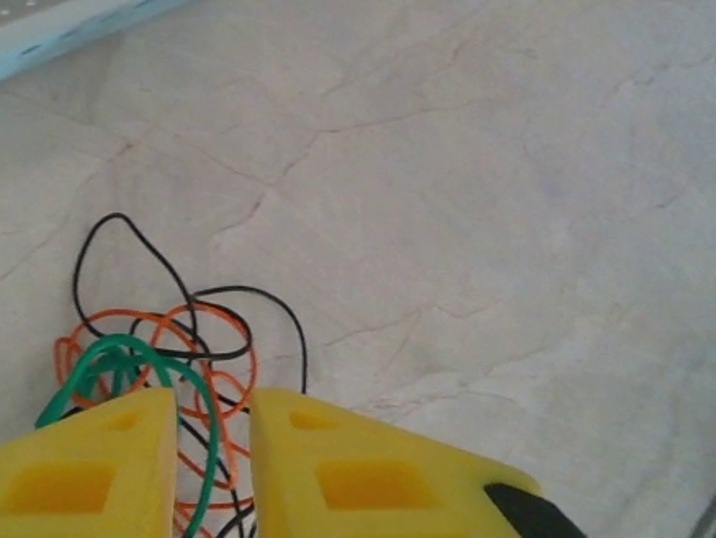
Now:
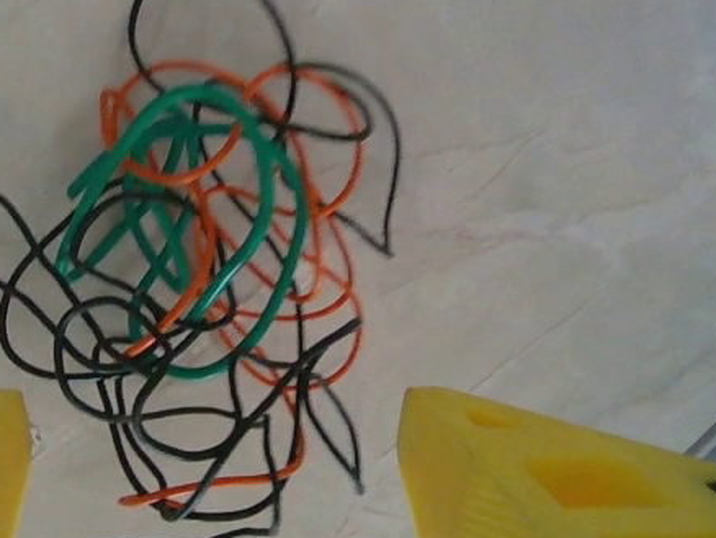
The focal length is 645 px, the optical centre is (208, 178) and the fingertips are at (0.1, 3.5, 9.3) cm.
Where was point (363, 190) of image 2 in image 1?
[282, 383]
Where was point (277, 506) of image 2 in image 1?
out of view
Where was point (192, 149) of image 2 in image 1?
[130, 375]
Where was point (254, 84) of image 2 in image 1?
[168, 317]
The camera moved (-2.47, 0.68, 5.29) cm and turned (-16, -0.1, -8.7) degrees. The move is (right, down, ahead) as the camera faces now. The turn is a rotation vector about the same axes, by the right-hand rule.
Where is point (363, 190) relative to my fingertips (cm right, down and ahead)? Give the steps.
In image 1: (282, 383)
Lens distortion: small
Corrected for the turn = (282, 383) rotated by (16, 0.1, 8.7) degrees = (262, 205)
Shift in x = 262 - 363 = -101 px
Pixels from centre = 262 - 208 = 54 px
Depth = (focal length · move right - pixels from centre · move ahead) / shift = (645 · (-2.47) - 54 · 5.29) / (-101) = (-1593.15 - 285.66) / (-101) = -1878.81 / (-101) = 18.6 cm
Right of the camera = (x - centre x) · depth / focal length = (363 - 208) · 18.6 / 645 = 4.5 cm
Down from the camera = (y - centre y) · depth / focal length = (190 - 178) · 18.6 / 645 = 0.3 cm
From the fingertips = (right, down, depth) - fingertips = (4.5, 0.3, 18.6) - (0.1, 3.5, 9.3) = (4.4, -3.2, 9.3) cm
Would the fingertips close on that exact spot? no
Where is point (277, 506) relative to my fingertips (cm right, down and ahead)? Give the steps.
In image 1: out of view, so can't triangulate
Depth ≈ 18.1 cm
Right of the camera = (x - centre x) · depth / focal length = (277 - 208) · 18.1 / 645 = 1.9 cm
Down from the camera = (y - centre y) · depth / focal length = (506 - 178) · 18.1 / 645 = 9.2 cm
From the fingertips = (right, down, depth) - fingertips = (1.9, 9.2, 18.1) - (0.1, 3.5, 9.3) = (1.8, 5.7, 8.8) cm
Would the fingertips close on that exact spot? no
